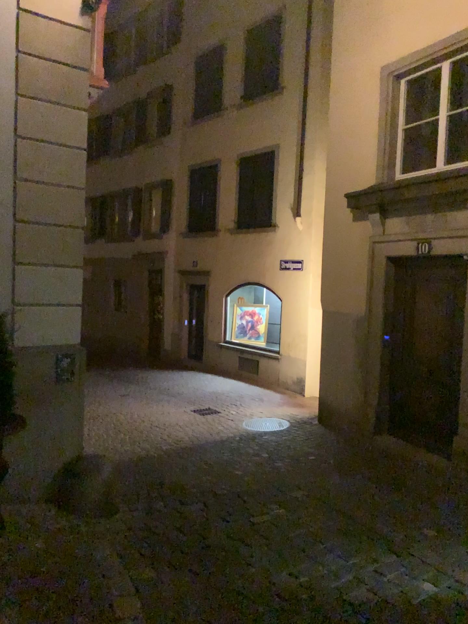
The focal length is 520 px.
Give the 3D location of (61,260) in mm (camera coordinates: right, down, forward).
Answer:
(-1379, -355, 4156)

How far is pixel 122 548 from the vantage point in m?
3.56

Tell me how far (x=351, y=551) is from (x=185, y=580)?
3.93ft

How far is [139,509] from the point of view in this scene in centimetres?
428

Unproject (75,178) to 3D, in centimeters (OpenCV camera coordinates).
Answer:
(-126, -102, 416)

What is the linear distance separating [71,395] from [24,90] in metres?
2.39

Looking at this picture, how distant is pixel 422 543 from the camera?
3746 millimetres

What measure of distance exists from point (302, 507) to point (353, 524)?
1.59 ft

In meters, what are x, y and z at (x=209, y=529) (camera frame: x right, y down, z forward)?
(-0.18, 1.70, 3.94)

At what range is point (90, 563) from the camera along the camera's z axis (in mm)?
3305

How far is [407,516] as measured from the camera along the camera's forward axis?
4172 millimetres

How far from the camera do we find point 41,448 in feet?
13.2

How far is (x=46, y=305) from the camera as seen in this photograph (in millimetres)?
4062

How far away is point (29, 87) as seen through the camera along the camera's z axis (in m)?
3.90

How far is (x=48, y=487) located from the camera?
4105mm

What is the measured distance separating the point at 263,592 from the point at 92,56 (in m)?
4.07
